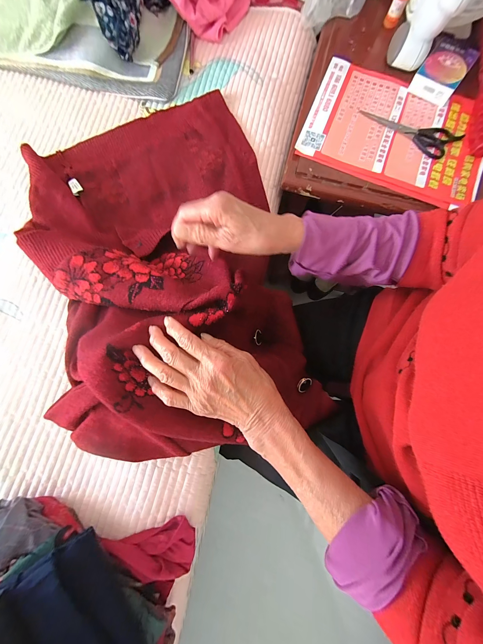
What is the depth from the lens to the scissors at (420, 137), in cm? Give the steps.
Opposite edges: (358, 111), (465, 134)
Physical size parallel to the image plane ≈ 17.9 cm
Size in the image = √((465 − 358)² + (134 − 111)²) = 109 px
Focal length ≈ 250 px
Depth = focal length × physical size / size in the image = 250 × 17.9 / 109 = 41.1 cm
